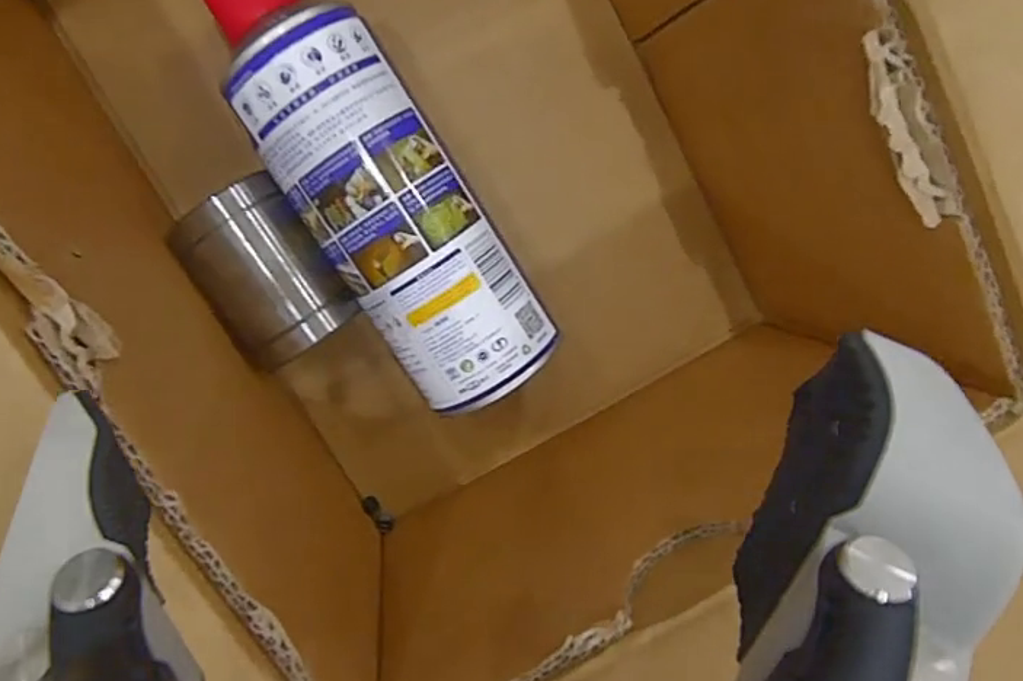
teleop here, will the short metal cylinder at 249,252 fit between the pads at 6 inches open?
yes
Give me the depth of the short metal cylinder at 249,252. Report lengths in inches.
approx. 10.6 inches
